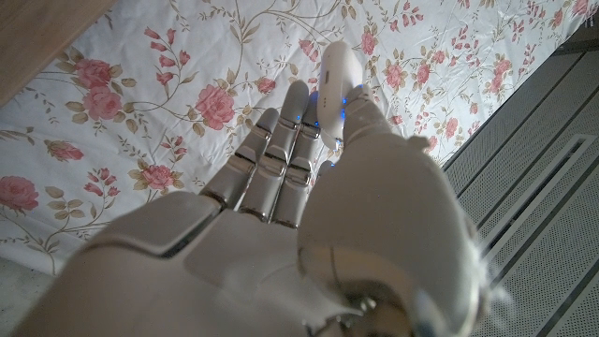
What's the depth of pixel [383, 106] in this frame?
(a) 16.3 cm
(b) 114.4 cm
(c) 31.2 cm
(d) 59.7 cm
d
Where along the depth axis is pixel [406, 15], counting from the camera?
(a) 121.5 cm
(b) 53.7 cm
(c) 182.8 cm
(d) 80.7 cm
b
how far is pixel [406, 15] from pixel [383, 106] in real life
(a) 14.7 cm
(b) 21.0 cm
b
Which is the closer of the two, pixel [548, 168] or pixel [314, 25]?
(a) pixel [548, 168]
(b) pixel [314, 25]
b
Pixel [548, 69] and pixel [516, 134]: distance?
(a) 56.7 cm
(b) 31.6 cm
a
